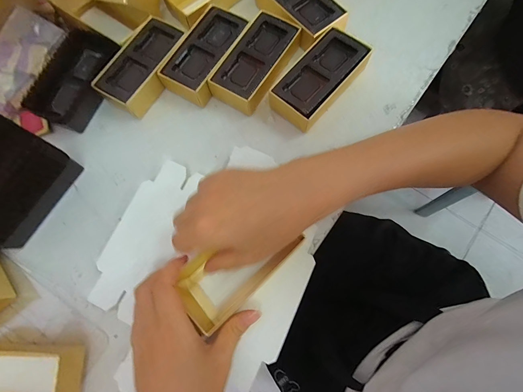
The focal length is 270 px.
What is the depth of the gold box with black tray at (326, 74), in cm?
30.7
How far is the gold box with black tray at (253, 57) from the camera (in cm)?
32.0
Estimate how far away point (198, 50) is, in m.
0.309
